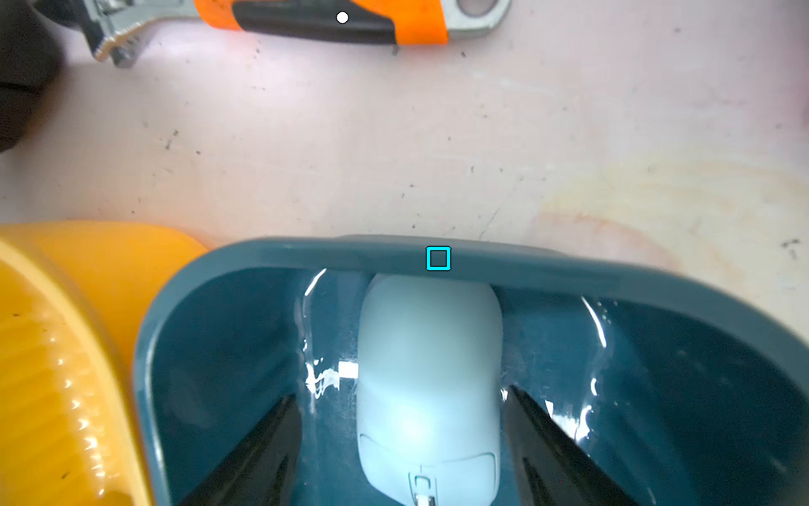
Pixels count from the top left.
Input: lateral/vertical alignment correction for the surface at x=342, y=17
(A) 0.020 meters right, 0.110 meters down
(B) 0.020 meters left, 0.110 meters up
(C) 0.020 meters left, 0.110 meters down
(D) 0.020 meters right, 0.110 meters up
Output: (B) 0.020 meters left, 0.110 meters up
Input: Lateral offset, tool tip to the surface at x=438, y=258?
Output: 0.007 meters right
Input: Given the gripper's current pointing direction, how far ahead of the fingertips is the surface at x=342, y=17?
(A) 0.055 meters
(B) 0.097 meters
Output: (A) 0.055 meters
